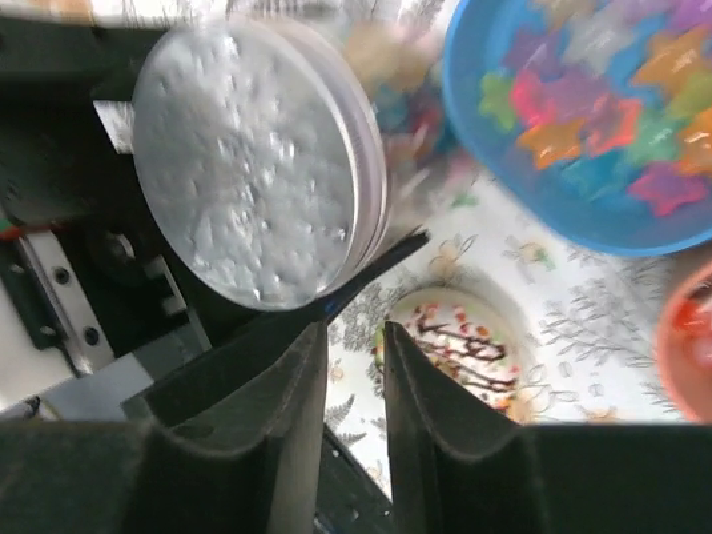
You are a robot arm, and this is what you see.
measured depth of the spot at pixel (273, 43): 127 mm
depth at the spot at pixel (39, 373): 149 mm
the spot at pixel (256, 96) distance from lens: 136 mm
